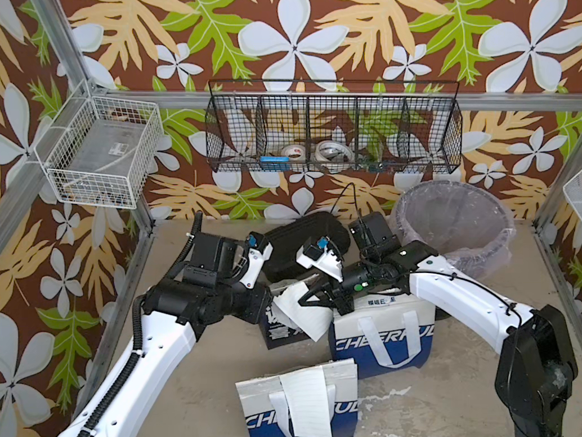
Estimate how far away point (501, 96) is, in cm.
96.5
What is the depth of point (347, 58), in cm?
89.4
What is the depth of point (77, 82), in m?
0.878
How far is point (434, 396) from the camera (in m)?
0.907
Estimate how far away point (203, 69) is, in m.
0.912
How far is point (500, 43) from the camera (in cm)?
86.5
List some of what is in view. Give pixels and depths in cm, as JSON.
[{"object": "black wire basket", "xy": [262, 125], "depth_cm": 98.1}, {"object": "blue item in black basket", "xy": [268, 162], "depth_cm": 91.0}, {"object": "tape roll in basket", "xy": [334, 154], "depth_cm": 99.2}, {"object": "front white receipt", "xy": [305, 392], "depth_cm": 67.8}]
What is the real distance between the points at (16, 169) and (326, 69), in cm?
63.4
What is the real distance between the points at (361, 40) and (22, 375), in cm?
92.2
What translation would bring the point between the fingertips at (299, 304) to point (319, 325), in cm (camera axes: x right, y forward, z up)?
4.0, 1.5, -4.3
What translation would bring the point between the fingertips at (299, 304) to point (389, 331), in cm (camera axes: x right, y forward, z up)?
17.5, -1.7, -5.1
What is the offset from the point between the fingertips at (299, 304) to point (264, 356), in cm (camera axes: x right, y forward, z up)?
-8.8, 15.0, -13.6
